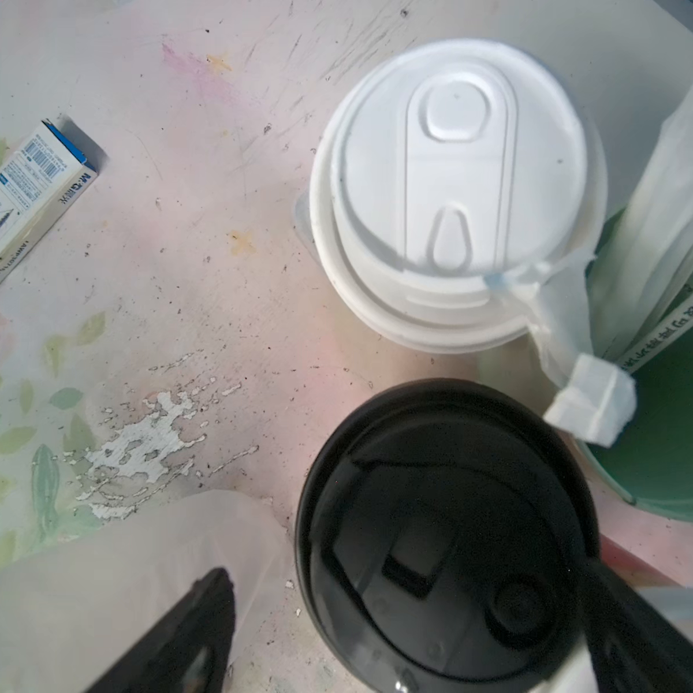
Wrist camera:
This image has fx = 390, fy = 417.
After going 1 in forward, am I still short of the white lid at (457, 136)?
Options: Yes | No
Yes
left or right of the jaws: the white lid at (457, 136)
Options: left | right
right
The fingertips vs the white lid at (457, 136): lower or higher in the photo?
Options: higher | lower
lower
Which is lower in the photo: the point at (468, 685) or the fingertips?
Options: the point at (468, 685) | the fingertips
the point at (468, 685)
